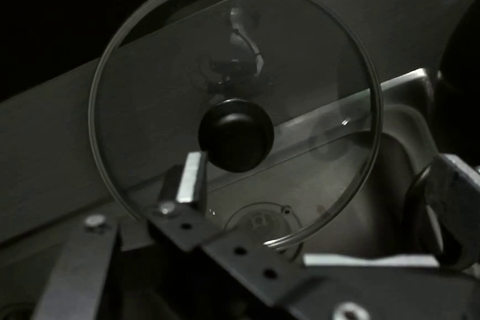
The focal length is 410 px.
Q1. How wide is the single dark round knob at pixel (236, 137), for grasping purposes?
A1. 5.5 cm

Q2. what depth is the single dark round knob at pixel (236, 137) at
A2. 29.1 cm

